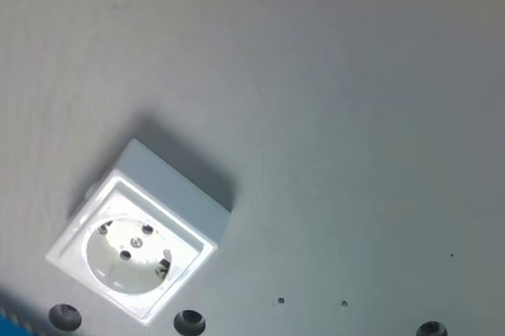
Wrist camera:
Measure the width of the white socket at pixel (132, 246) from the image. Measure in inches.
2.4 inches
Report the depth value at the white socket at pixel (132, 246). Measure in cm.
About 41.6 centimetres.
